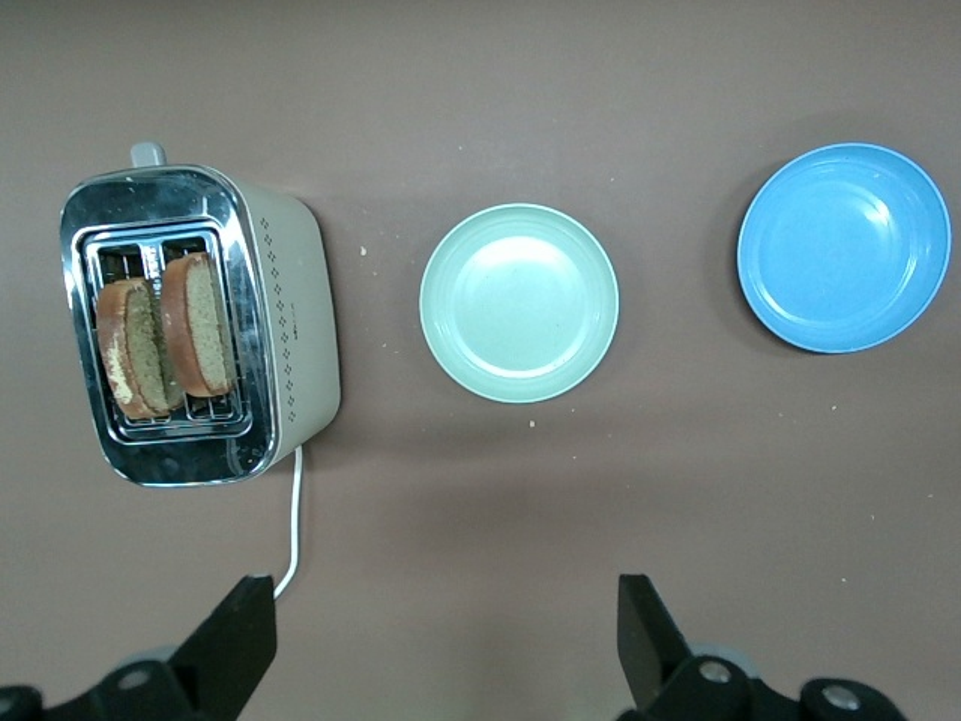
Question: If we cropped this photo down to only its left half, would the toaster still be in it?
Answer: yes

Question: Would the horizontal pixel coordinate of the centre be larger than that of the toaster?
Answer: yes

